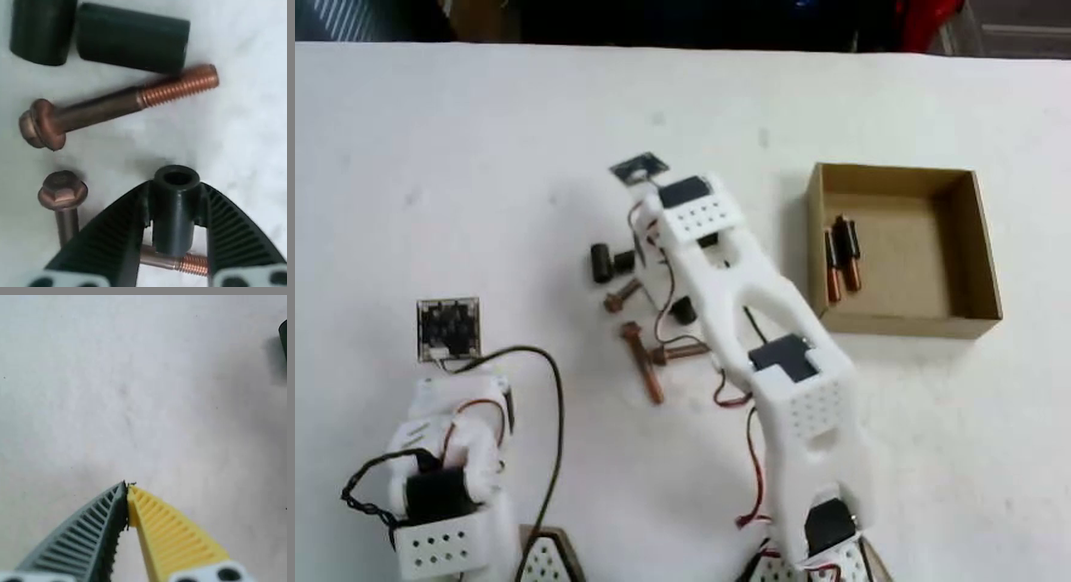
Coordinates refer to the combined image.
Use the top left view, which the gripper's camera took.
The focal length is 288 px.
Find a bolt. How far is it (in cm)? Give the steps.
Position in the image: (119, 105)
Edge pixels: (20, 130), (213, 88)
Size in pixels = sqrt((213 - 20)^2 + (130 - 88)^2) = 198 px
Actual size: about 7.8 cm
Distance = focal length * actual size / size in pixels = 288 * 7.8 / 198 = 11.3 cm
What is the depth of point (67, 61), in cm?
11.2
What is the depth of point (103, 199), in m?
0.139
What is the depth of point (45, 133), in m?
0.116
